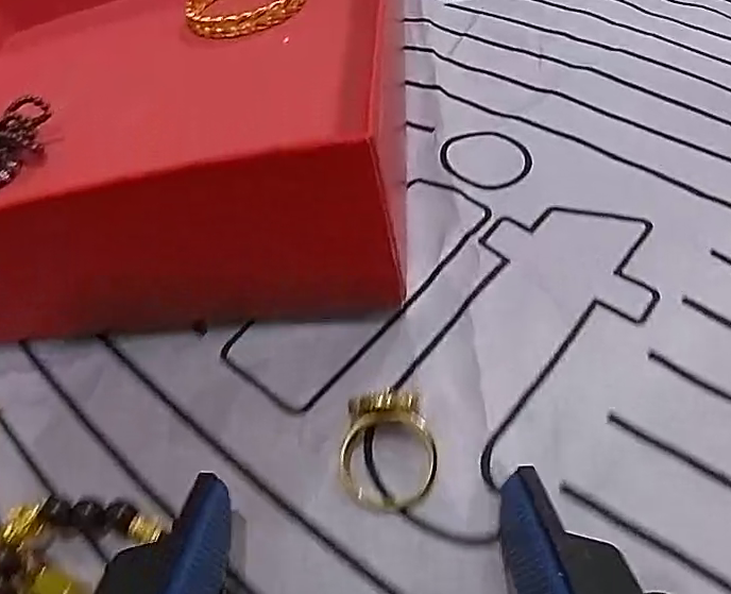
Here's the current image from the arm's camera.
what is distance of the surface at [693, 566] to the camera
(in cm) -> 10.7 cm
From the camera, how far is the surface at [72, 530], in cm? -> 13.5 cm
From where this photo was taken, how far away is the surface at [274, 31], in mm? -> 257 mm
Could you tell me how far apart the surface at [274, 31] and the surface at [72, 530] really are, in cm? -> 20.7 cm
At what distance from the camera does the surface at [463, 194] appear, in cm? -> 17.7 cm
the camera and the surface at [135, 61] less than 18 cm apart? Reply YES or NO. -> NO
